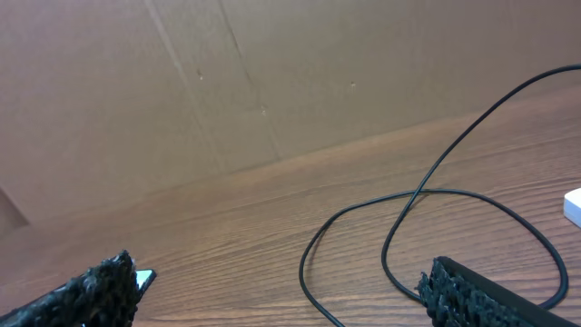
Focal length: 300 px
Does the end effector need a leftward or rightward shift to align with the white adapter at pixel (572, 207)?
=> right
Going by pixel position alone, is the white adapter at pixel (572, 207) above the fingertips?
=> yes
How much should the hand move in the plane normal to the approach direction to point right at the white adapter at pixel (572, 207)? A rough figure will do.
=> right: 27 centimetres, then down: 8 centimetres
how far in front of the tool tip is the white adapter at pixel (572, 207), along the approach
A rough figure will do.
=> approx. 17 centimetres
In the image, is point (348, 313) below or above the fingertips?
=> below
